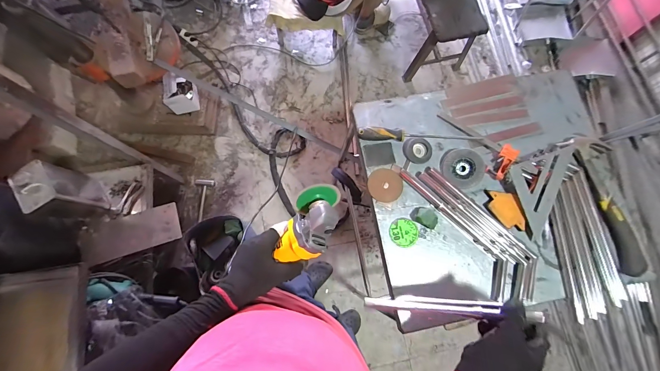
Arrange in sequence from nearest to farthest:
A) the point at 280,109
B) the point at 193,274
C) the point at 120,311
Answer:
the point at 120,311 → the point at 193,274 → the point at 280,109

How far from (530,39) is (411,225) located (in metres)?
1.993

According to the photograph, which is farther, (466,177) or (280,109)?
(280,109)

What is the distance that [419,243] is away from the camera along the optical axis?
66.0 cm

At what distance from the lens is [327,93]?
1.753 meters

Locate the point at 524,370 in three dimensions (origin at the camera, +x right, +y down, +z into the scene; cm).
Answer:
(29.3, 27.8, 42.6)

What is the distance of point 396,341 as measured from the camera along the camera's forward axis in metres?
1.397

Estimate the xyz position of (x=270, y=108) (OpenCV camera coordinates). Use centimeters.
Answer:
(-35.5, -45.9, 168.4)

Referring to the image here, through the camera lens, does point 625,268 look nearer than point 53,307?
Yes

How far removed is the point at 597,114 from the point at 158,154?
2.609 m

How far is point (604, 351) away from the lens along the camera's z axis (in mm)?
1442

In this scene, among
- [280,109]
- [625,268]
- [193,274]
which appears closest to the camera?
[625,268]

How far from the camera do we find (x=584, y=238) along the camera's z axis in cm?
65.1

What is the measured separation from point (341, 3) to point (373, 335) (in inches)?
66.25

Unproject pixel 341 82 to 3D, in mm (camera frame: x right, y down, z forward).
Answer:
(71, -640, 1764)

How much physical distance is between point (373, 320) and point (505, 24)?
2.055 meters

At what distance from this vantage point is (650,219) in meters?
1.568

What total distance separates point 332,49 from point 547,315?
6.537 ft

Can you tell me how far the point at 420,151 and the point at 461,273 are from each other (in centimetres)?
30.3

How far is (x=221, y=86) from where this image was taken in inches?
68.12

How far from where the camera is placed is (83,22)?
5.856 feet

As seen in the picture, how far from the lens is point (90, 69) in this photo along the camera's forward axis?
4.006 feet

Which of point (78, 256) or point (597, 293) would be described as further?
point (78, 256)
